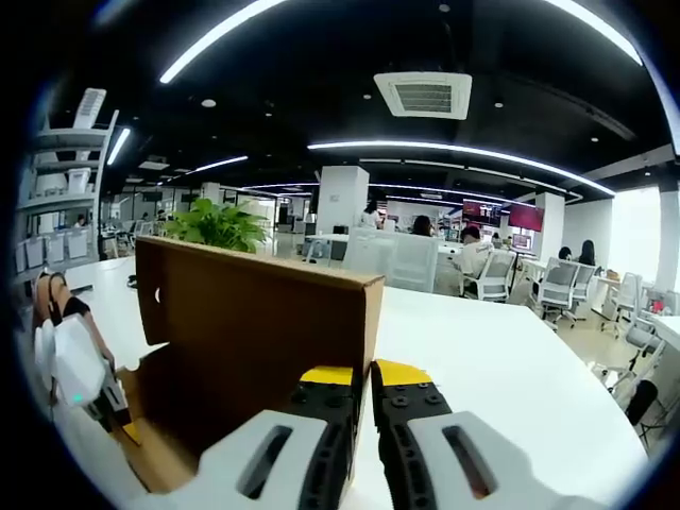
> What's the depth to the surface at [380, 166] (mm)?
Depth: 4875 mm.
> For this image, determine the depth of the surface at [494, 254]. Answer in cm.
The camera is 211.2 cm from the surface at [494, 254].
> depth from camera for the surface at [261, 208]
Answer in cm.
About 489.6 cm.
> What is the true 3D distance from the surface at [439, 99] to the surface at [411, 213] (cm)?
~304.5 cm
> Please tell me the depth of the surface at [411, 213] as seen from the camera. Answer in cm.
The depth is 479.9 cm.
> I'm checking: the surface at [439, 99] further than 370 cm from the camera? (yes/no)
no
